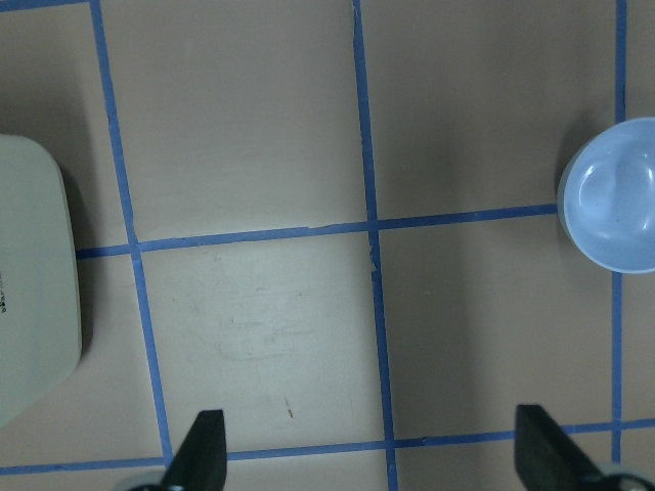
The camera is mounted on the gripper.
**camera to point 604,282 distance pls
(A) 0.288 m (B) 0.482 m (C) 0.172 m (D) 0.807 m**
(B)

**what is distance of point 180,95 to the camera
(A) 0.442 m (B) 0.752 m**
(A)

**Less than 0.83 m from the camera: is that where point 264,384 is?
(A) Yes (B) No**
(A)

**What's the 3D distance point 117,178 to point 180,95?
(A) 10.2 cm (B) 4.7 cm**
(A)

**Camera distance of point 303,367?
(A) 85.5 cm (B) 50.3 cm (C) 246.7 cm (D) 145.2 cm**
(B)

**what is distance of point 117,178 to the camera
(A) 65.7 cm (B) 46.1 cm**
(B)

